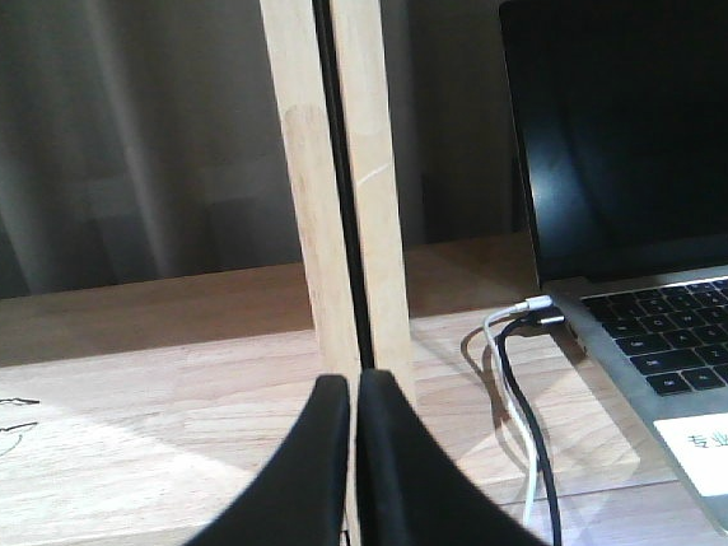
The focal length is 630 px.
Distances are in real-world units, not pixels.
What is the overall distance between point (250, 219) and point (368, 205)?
42.1 cm

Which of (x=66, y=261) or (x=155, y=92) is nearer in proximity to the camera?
(x=155, y=92)

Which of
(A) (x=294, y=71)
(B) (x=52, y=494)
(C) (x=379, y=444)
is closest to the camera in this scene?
(C) (x=379, y=444)

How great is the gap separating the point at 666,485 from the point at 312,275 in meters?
0.209

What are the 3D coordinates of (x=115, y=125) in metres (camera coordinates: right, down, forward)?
(-0.242, -0.144, 0.608)

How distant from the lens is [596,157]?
47.1cm

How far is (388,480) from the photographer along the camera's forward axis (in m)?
0.081

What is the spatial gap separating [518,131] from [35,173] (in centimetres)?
46.1

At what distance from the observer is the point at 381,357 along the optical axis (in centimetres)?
28.6

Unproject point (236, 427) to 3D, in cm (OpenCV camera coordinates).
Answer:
(-7.7, 9.3, 38.3)

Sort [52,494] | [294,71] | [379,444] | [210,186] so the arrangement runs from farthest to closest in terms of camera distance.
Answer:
[210,186], [52,494], [294,71], [379,444]

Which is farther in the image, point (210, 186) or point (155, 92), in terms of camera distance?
point (210, 186)

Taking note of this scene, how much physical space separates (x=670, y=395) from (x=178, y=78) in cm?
48.8

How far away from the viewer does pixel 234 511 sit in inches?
2.89

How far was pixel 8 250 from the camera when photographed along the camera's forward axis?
64.6cm

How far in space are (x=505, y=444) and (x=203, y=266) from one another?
415 mm

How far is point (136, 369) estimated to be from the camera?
1.491 ft

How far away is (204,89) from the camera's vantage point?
599 mm

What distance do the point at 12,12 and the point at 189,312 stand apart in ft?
1.031

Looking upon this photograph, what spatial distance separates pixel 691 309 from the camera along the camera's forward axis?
424 millimetres

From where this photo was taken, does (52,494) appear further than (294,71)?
Yes

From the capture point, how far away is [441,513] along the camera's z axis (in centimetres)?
7.3

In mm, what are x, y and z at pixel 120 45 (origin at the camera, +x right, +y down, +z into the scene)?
(-223, -209, 572)
